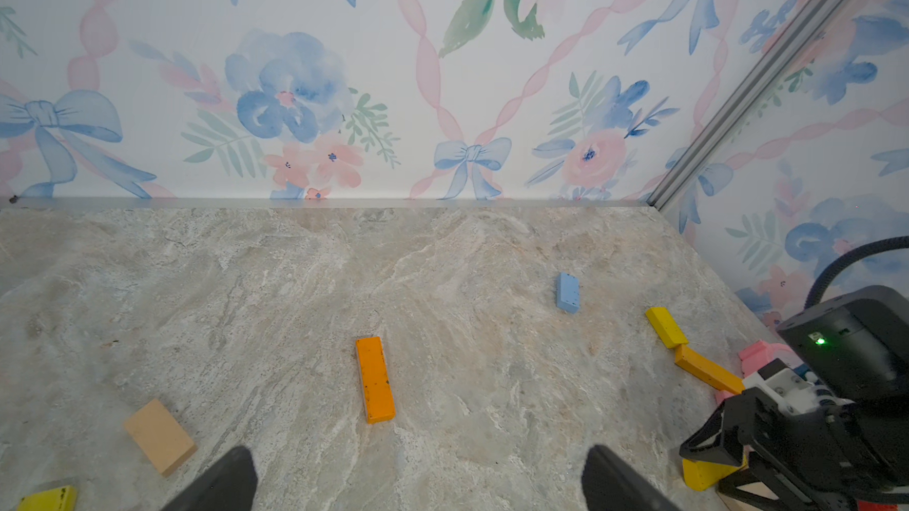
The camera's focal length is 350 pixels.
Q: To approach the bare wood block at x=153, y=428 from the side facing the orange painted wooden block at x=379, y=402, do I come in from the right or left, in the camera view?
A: right
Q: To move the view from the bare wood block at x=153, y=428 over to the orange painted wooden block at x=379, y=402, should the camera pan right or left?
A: right
